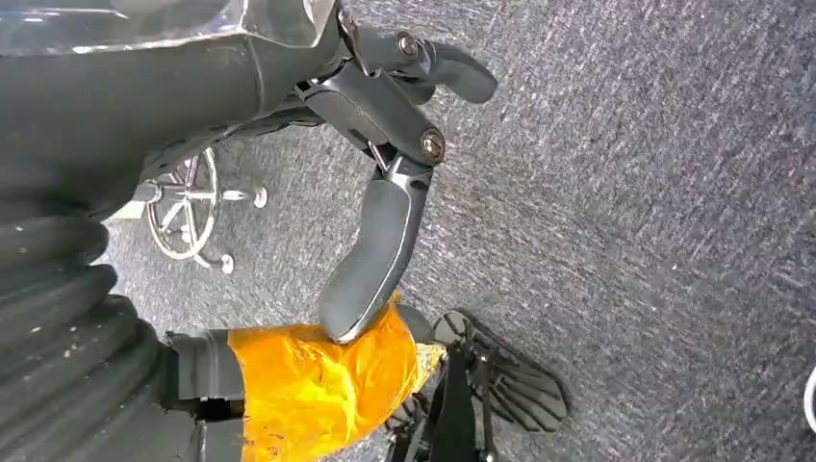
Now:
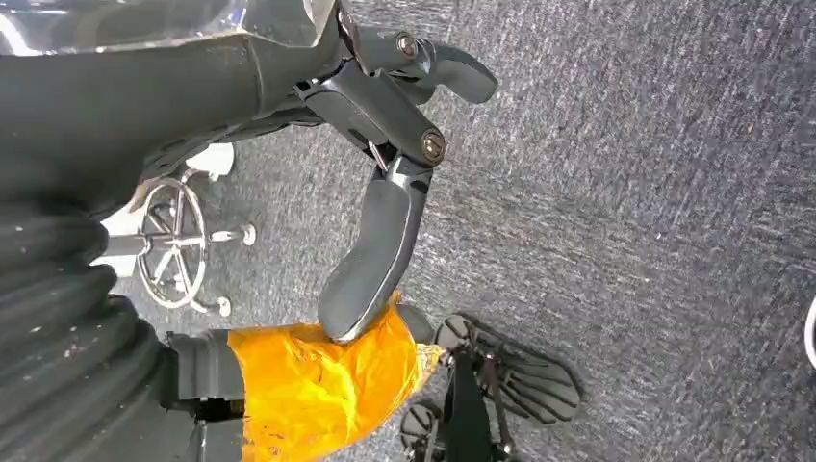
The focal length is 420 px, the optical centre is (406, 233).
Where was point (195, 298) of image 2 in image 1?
[200, 253]
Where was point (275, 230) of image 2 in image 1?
[287, 197]
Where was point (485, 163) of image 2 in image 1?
[509, 163]
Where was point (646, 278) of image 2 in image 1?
[653, 307]
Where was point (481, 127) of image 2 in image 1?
[511, 126]
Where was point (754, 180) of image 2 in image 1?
[785, 226]
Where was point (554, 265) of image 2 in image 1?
[563, 278]
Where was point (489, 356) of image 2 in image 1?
[483, 358]
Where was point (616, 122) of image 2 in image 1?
[651, 144]
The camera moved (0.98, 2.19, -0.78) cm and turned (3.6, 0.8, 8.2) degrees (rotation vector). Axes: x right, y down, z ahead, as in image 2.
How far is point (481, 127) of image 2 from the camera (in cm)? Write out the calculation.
Match in image 1: (511, 126)
Lens distortion: small
Without the rotation = (511, 126) rotated by (-3.6, -0.8, -8.2) degrees = (489, 141)
Parallax in y = 141 − 127 = 14 px
Pixels from centre = 141 − 233 = -92 px
Depth = (focal length × move down − pixels from centre × move ahead) / parallax = (420 × 2.19 − (-92) × (-0.78)) / 14 = (919.8 − 71.76) / 14 = 848.04 / 14 = 60.6 cm
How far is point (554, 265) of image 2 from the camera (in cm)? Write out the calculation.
Match in image 1: (563, 278)
Lens distortion: small
Without the rotation = (563, 278) rotated by (-3.6, -0.8, -8.2) degrees = (564, 282)
Parallax in y = 282 − 265 = 17 px
Pixels from centre = 282 − 233 = 49 px
Depth = (focal length × move down − pixels from centre × move ahead) / parallax = (420 × 2.19 − 49 × (-0.78)) / 17 = (919.8 − (-38.22)) / 17 = 958.02 / 17 = 56.4 cm
